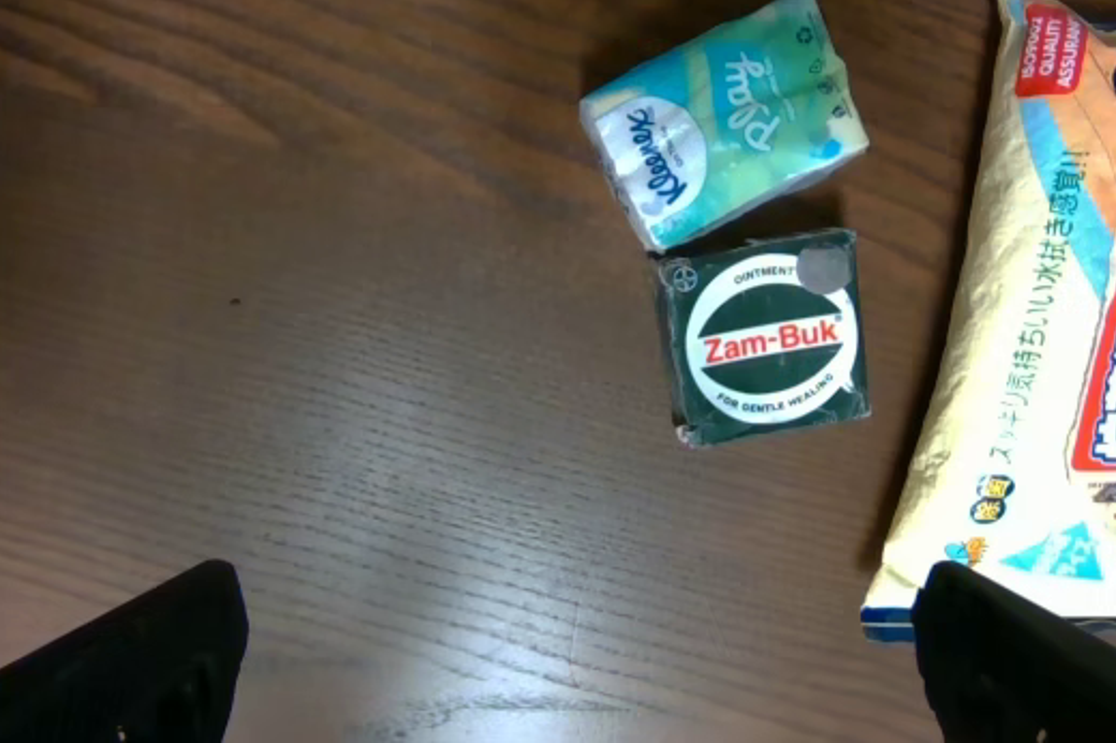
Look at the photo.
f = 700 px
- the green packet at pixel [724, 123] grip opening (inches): 2
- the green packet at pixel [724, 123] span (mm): 76
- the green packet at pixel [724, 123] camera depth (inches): 8
